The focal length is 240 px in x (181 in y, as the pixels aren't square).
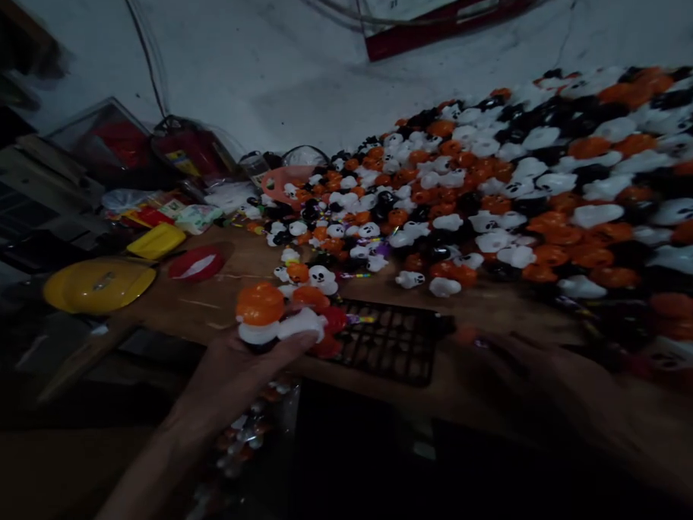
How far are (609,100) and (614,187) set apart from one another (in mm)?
203

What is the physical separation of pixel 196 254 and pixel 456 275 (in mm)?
683

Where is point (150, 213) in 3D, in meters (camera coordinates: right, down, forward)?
(-0.747, -0.234, 0.862)

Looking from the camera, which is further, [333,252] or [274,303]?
[333,252]

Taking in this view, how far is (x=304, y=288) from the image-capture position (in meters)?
0.308

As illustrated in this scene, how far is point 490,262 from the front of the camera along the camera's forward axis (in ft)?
1.253

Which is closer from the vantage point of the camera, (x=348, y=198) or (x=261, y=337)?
(x=261, y=337)

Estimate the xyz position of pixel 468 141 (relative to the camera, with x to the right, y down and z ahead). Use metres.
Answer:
(0.219, -0.287, 0.443)

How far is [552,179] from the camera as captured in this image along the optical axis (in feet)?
1.161

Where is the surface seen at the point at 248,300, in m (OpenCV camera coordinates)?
(-0.069, 0.038, 0.165)

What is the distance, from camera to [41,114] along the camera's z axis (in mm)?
1065

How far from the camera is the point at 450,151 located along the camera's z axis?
0.441 m

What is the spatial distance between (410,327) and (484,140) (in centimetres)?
42.8

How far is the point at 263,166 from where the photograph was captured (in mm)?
780

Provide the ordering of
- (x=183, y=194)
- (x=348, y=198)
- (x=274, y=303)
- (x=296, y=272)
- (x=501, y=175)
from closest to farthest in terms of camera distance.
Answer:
(x=274, y=303)
(x=296, y=272)
(x=501, y=175)
(x=348, y=198)
(x=183, y=194)

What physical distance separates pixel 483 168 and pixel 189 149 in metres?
1.134

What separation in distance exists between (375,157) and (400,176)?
16.3 cm

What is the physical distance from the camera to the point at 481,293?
369mm

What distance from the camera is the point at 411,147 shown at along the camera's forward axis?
533mm

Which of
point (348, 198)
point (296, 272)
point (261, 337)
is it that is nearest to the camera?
point (261, 337)

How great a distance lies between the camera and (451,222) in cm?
39.7

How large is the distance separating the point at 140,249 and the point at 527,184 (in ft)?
3.142

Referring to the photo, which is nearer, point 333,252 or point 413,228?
point 413,228
